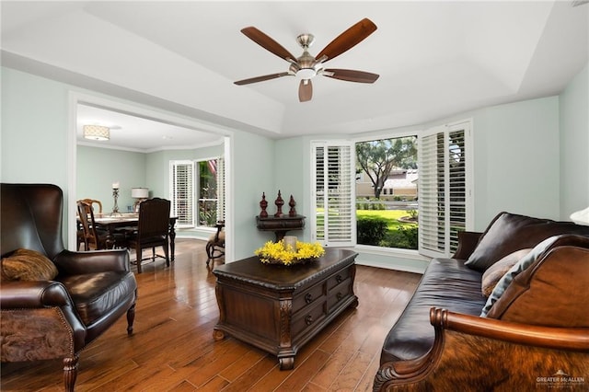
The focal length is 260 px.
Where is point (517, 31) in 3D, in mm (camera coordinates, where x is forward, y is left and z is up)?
(1920, -1625, 1196)

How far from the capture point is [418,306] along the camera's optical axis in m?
1.56

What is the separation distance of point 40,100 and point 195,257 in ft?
11.4

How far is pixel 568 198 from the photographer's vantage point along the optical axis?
256 cm

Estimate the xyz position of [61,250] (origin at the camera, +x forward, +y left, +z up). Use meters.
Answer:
(2.22, 1.96, -0.46)

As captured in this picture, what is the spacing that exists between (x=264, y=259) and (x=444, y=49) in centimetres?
262

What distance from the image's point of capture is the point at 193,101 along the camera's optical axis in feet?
10.2

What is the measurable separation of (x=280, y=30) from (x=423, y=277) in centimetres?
241

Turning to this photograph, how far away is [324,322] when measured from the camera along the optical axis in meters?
2.27

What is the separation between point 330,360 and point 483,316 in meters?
1.17

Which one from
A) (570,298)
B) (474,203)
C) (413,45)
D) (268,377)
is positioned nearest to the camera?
(570,298)

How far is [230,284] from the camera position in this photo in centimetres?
212

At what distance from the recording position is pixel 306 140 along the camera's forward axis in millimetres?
4668

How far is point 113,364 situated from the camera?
1.87 meters

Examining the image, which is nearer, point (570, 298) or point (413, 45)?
point (570, 298)

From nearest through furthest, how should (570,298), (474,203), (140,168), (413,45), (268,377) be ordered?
(570,298) → (268,377) → (413,45) → (474,203) → (140,168)

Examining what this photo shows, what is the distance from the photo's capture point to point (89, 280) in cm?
195

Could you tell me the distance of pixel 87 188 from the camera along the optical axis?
6.63 metres

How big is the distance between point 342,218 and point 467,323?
3604mm

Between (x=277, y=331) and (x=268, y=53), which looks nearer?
(x=277, y=331)

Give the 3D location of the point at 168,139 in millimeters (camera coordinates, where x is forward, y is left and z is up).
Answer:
(6348, 3024, 1362)

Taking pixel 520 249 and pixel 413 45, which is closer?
pixel 520 249

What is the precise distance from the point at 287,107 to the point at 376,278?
9.46 ft
